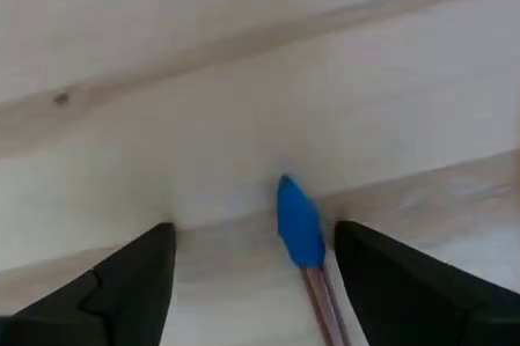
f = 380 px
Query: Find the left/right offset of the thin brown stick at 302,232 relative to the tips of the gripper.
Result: right by 0.5 inches
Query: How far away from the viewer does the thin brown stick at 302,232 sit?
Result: roughly 4.0 inches
